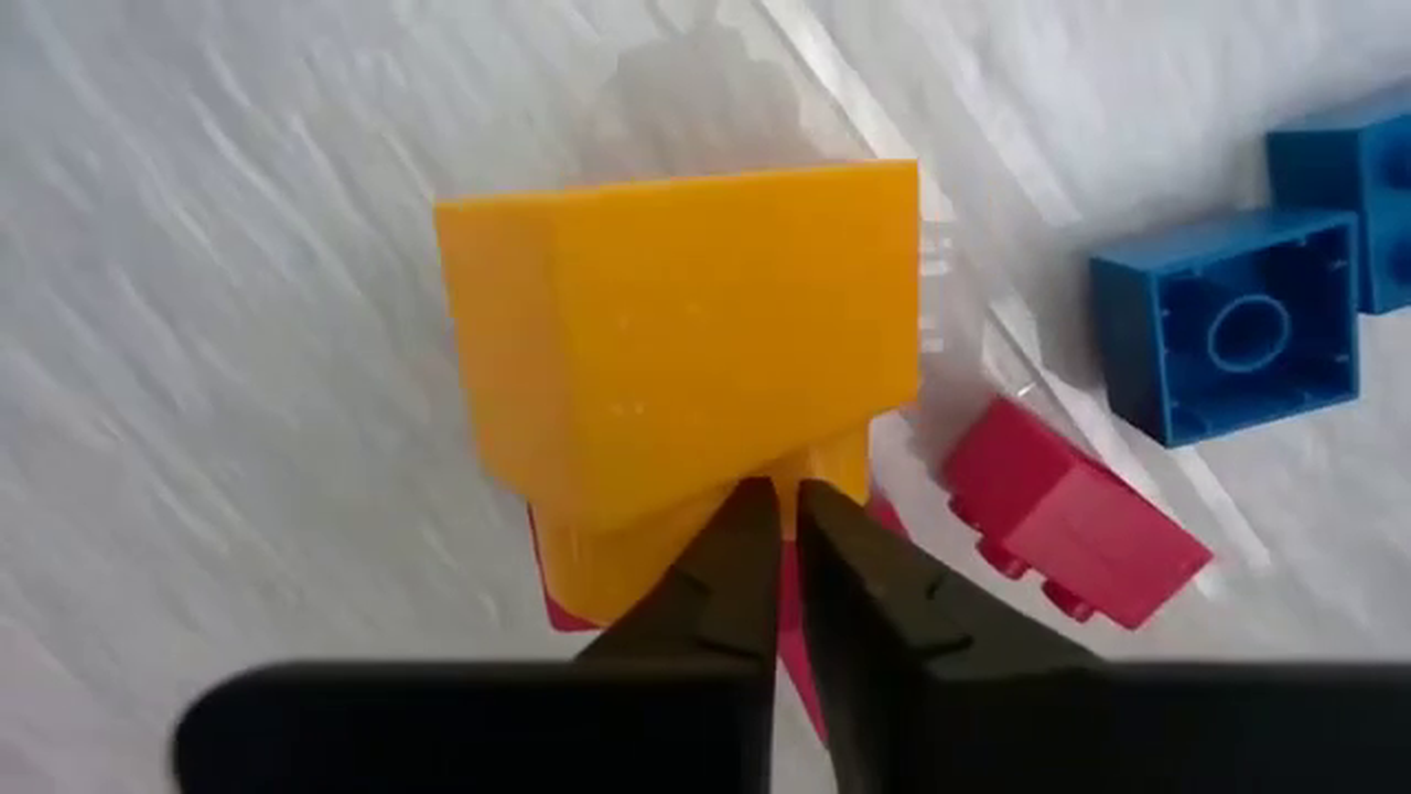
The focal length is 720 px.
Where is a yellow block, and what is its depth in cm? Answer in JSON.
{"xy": [686, 331], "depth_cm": 8.9}
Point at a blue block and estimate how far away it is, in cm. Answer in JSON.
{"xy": [1231, 345], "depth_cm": 12.1}
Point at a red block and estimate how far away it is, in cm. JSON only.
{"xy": [1076, 526], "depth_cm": 11.9}
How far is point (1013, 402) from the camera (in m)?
0.142
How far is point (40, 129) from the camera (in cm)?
13.1
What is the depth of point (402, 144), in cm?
13.1
